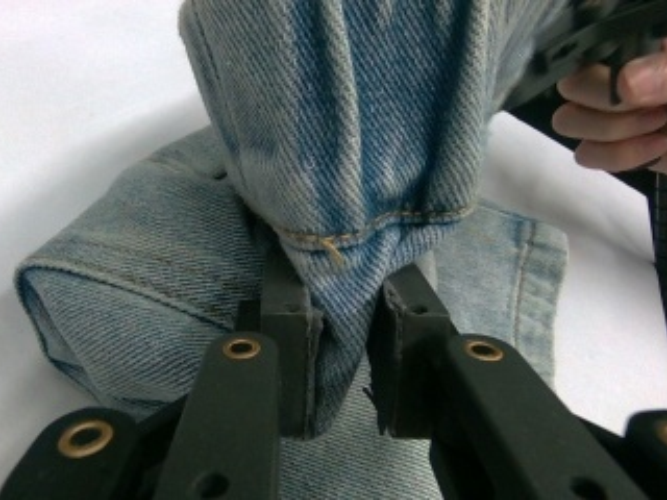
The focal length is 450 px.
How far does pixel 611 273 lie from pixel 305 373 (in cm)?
28.0

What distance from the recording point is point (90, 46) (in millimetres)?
221

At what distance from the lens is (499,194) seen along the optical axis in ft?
0.990

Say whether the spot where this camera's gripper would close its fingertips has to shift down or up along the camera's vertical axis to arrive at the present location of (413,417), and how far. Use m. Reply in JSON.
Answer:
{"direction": "down", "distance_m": 0.023}

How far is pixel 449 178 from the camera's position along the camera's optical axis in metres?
0.085

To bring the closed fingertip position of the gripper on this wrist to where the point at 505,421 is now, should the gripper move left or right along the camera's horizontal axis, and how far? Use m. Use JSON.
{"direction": "right", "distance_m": 0.021}

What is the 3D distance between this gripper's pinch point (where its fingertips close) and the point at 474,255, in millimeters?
123

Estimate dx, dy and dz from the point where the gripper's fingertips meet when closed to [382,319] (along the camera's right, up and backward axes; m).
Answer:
(0.009, -0.007, 0.027)

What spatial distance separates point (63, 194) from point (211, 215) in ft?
0.325

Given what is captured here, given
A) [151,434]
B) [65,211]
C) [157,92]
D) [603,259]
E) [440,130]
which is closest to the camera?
[151,434]

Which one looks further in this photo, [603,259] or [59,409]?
[603,259]

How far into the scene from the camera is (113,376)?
0.080 m

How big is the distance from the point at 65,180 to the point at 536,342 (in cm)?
20.2

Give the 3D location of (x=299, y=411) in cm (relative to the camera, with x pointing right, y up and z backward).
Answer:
(-0.6, -2.9, -8.1)

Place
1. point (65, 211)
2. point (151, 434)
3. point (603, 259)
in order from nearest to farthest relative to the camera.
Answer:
point (151, 434)
point (65, 211)
point (603, 259)

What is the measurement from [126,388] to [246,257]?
34 millimetres

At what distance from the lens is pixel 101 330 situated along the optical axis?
7.8 cm

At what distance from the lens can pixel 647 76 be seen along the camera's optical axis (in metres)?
0.208

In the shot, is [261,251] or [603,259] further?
[603,259]

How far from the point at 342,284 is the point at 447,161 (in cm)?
2.9

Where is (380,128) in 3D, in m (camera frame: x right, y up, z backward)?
(0.008, 0.021, -0.080)

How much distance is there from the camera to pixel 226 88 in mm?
79

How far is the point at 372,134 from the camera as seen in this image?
8.0cm

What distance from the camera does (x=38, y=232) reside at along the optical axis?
0.143 m

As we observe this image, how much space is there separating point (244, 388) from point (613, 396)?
0.217 m

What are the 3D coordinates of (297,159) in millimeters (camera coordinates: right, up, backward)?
(-6, 16, -77)

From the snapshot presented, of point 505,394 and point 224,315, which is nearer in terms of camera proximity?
point 505,394
